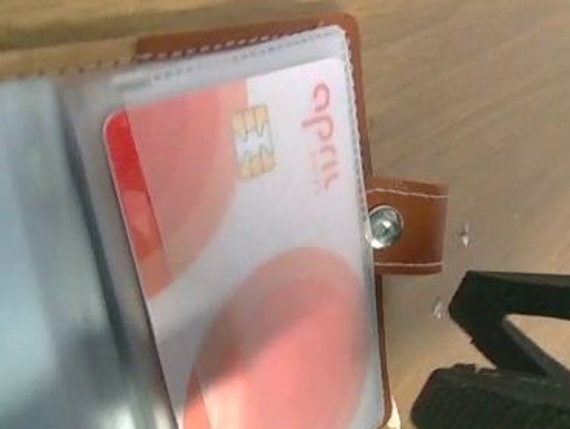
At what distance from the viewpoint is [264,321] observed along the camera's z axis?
0.11m

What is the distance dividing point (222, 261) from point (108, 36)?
39mm

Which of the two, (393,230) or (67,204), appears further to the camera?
(393,230)

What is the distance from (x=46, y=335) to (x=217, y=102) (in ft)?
0.14

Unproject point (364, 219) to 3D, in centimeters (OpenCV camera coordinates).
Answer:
(1.7, 0.1, 13.1)

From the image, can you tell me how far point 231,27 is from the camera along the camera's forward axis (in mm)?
112

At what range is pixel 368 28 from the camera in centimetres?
14.6

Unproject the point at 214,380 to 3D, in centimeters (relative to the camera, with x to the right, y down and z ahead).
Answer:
(-1.2, 2.9, 10.2)

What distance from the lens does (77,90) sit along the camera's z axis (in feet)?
0.27

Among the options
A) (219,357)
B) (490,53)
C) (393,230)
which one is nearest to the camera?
(219,357)

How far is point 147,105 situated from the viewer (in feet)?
0.28

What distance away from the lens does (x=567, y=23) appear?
0.25 metres

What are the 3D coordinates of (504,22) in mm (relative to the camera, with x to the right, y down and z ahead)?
(71, -62, 202)

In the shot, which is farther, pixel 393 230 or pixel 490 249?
pixel 490 249

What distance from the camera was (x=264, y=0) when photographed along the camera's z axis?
4.70 inches

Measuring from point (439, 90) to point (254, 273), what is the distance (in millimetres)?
95

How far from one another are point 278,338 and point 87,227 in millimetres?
45

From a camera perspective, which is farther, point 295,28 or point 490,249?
point 490,249

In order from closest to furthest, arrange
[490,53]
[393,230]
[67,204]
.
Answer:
[67,204]
[393,230]
[490,53]

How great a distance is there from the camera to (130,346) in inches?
3.61

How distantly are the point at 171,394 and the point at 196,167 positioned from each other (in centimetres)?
3.6

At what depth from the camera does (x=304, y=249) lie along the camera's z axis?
0.12m
